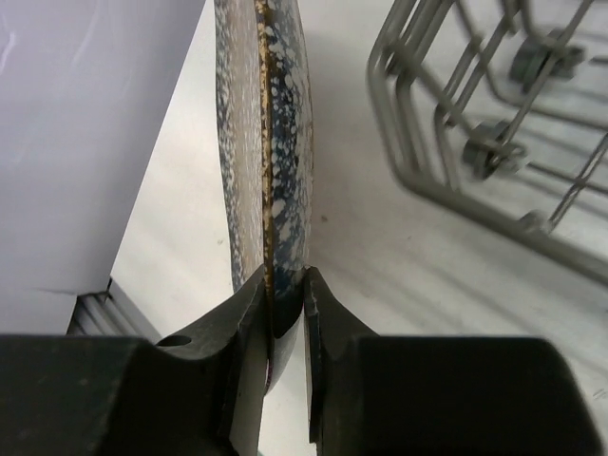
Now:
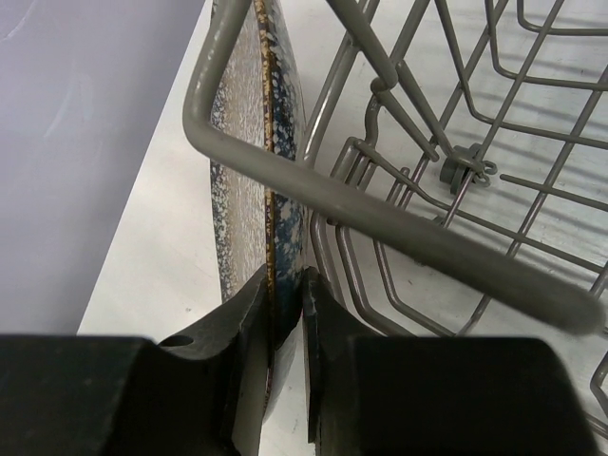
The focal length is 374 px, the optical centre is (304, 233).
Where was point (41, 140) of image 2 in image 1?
[71, 60]
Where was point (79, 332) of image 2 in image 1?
[113, 265]
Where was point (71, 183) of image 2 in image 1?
[103, 111]
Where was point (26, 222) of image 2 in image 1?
[59, 149]
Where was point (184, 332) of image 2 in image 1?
on the gripper
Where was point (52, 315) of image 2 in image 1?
[88, 248]
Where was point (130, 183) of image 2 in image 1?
[162, 116]
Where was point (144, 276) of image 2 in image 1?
[176, 208]
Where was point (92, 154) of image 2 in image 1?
[123, 80]
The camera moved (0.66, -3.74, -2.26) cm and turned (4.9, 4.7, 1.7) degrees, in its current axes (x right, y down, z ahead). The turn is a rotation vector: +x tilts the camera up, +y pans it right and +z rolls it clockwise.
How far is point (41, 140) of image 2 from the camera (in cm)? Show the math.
Same point in image 1: (71, 60)
Lens distortion: small
With the camera's turn undone = (71, 60) rotated by (-4.9, -4.7, -1.7) degrees = (31, 96)
Parallax in y = 96 - 140 = -44 px
Pixels from centre = 96 - 233 = -137 px
Depth = (focal length * move down - pixels from centre * move ahead) / parallax = (374 * (-3.74) - (-137) * (-2.26)) / (-44) = (-1398.76 - 309.62) / (-44) = -1708.38 / (-44) = 38.8 cm
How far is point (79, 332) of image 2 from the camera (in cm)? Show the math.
Same point in image 1: (113, 265)
Lens distortion: small
With the camera's turn undone = (113, 265) rotated by (-4.9, -4.7, -1.7) degrees = (71, 306)
Parallax in y = 306 - 332 = -26 px
Pixels from centre = 306 - 233 = 73 px
Depth = (focal length * move down - pixels from centre * move ahead) / parallax = (374 * (-3.74) - 73 * (-2.26)) / (-26) = (-1398.76 - (-164.98)) / (-26) = -1233.78 / (-26) = 47.5 cm
